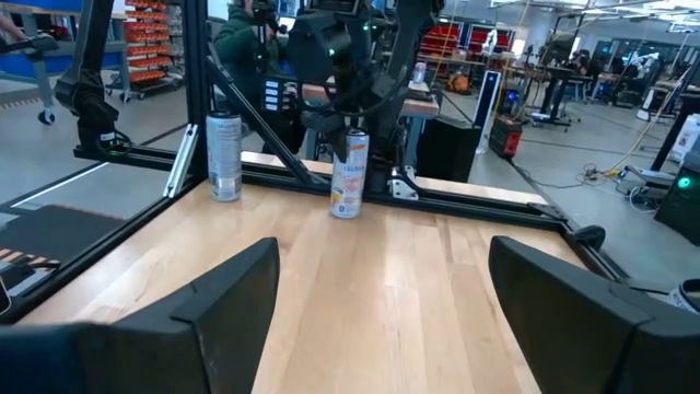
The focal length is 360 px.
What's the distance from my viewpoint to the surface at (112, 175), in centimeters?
Its depth is about 238.6cm.
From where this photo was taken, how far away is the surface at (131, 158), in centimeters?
The camera is 74.6cm from the surface at (131, 158).
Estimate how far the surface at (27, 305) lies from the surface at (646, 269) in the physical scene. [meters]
About 2.941m, straight-line.
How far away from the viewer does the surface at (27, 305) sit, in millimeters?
379mm, roughly.
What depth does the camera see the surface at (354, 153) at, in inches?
Estimated at 23.2in.
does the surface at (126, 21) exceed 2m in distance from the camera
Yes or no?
Yes
